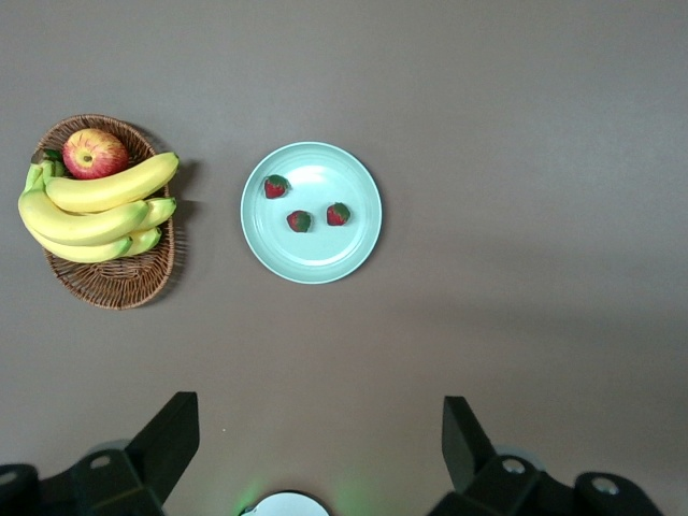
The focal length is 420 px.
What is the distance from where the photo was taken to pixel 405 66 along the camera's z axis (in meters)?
0.556

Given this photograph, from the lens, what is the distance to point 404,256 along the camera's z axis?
0.609 metres

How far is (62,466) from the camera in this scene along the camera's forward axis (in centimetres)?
72.8

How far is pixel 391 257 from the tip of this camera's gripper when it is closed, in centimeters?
45.8

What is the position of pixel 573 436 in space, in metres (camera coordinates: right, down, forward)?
(0.353, 0.272, 0.645)

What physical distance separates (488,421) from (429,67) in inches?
20.96

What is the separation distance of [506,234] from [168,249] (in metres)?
0.487

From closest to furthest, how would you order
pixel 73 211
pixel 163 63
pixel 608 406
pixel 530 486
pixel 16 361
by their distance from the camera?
pixel 530 486 < pixel 73 211 < pixel 163 63 < pixel 608 406 < pixel 16 361

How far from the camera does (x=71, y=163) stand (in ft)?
1.772

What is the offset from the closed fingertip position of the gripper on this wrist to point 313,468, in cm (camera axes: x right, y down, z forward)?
(-4.6, 28.1, 52.7)

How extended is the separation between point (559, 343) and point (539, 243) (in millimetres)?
157

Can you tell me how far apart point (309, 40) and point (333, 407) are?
544 millimetres

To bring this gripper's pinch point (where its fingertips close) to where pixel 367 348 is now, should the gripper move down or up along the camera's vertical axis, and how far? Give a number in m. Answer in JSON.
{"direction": "down", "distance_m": 0.070}

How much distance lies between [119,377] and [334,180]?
48.2 centimetres

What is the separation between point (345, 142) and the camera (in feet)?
1.910

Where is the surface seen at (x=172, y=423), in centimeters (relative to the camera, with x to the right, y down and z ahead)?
(-5.5, 5.0, 12.9)

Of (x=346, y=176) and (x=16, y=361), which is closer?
(x=346, y=176)

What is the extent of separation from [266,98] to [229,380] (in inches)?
17.11

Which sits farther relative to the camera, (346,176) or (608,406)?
(608,406)

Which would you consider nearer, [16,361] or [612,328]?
[612,328]

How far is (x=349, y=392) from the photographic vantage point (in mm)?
659

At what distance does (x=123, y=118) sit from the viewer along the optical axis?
1.958 ft

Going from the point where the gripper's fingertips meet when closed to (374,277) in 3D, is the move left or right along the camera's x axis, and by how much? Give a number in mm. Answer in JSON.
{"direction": "right", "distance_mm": 51}

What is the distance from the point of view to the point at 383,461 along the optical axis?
679 mm

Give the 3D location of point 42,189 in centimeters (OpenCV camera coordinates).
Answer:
(-40.5, -9.7, 54.8)

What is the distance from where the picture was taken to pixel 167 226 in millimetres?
596

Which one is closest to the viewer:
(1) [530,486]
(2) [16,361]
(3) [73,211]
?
(1) [530,486]
